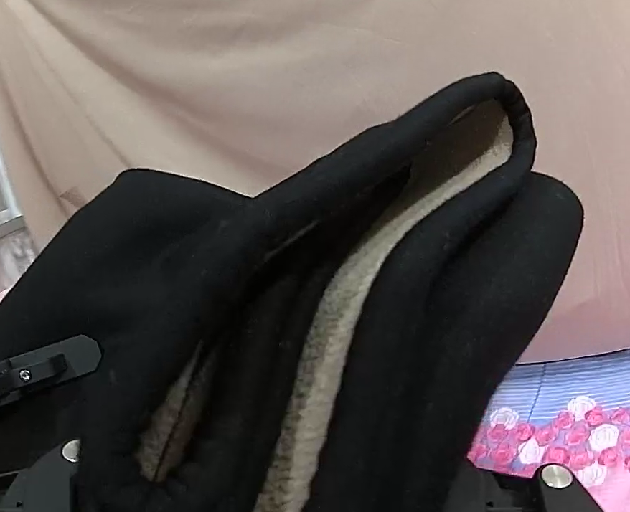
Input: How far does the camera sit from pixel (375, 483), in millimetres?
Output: 65 mm
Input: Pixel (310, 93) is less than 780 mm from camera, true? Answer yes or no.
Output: yes
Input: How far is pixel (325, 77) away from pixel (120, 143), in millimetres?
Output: 357 mm
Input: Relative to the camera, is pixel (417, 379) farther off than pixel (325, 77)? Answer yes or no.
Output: no
